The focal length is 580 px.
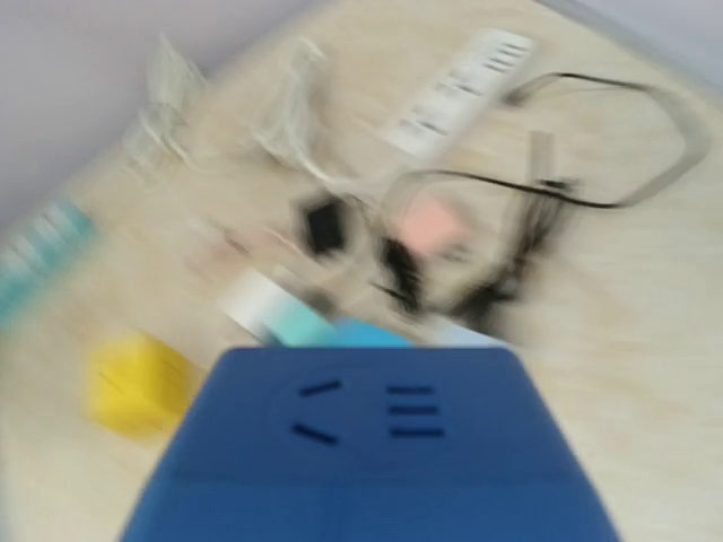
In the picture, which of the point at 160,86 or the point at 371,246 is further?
the point at 160,86

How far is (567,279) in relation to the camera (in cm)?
39.7

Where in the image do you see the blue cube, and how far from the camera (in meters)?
[373, 453], 0.079 meters

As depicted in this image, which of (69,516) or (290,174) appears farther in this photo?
(290,174)

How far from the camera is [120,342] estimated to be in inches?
20.23

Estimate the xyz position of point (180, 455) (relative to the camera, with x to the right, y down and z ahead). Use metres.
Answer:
(-0.025, 0.026, 0.078)

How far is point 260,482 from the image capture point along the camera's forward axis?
0.240 feet

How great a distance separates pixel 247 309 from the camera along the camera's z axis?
467 millimetres

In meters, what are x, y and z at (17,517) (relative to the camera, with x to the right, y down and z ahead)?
(-0.303, 0.221, 0.449)

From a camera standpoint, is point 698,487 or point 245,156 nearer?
point 698,487

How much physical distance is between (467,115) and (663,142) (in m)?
0.162

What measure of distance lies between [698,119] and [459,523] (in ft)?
1.530

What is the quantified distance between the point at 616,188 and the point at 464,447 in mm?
394

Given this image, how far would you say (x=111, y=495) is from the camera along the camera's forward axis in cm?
43.1

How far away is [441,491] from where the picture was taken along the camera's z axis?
0.237 ft

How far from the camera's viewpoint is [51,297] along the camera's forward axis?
1.918 feet

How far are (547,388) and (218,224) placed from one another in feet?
1.114

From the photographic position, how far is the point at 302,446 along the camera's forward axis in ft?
0.263
